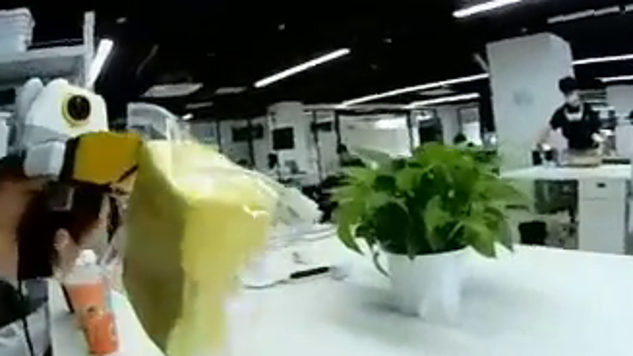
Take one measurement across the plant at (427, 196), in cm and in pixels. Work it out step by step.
Actual size ≈ 19.1 cm
Opposite edges: (427, 144), (427, 254)
Apparent size = 254 - 144 = 110 px
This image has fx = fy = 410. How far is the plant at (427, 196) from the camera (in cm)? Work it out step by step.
Depth = focal length · actual size / apparent size = 410 · 19.1 / 110 = 71.2 cm
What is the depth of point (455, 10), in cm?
393.0
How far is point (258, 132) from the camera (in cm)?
575.1
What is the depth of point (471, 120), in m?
5.328
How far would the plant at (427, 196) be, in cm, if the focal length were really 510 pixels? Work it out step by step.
Depth = focal length · actual size / apparent size = 510 · 19.1 / 110 = 88.6 cm
